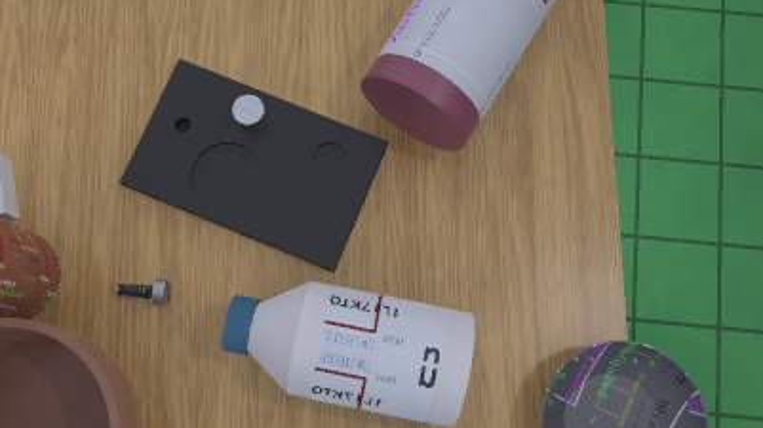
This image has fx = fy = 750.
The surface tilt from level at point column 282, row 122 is 0°.
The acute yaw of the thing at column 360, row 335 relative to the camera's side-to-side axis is 11°.
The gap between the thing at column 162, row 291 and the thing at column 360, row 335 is 4.0 centimeters.
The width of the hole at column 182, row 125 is 0.9 centimeters.
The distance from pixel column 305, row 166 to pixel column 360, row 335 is 11.5 centimeters.
